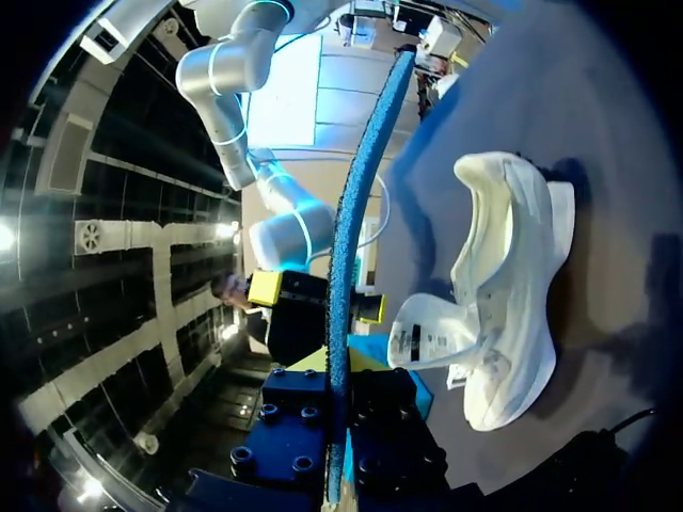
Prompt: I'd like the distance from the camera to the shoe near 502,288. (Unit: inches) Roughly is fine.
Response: about 5 in

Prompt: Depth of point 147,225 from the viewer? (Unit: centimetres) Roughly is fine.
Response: about 306 cm

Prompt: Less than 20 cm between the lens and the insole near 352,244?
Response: yes

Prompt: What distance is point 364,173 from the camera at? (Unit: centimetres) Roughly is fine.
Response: about 7 cm

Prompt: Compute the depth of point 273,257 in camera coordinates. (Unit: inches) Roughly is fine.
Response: about 16 in

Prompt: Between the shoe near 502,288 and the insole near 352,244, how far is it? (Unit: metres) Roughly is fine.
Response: about 0.13 m

